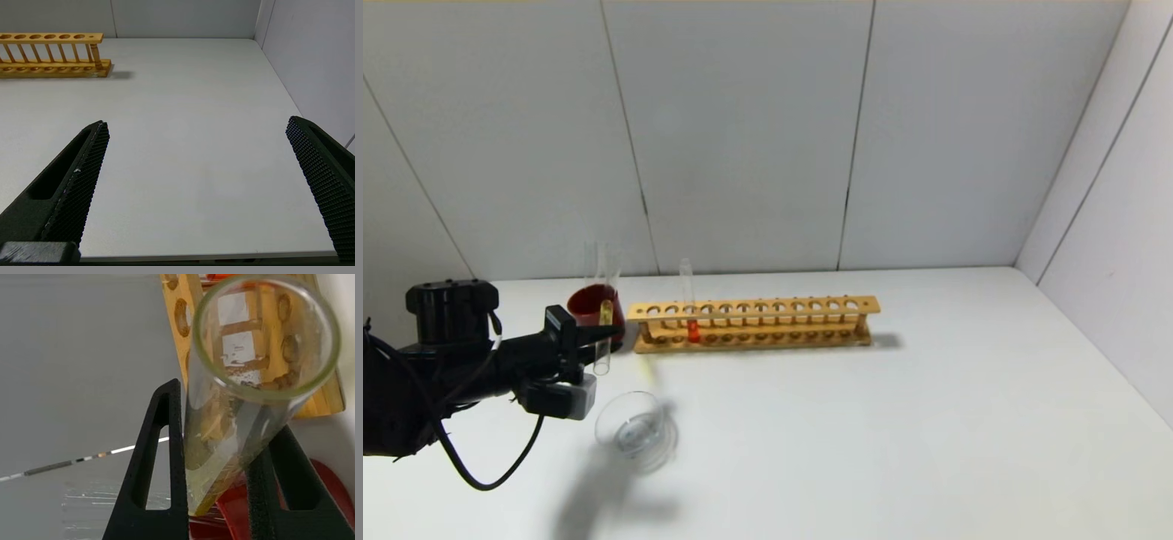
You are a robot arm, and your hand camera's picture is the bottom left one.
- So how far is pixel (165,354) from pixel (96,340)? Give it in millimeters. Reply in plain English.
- Straight line: 78 millimetres.
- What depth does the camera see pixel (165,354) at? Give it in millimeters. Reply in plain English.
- I'd estimate 435 millimetres.
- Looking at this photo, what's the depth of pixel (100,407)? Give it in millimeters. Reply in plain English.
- Roughly 408 millimetres.
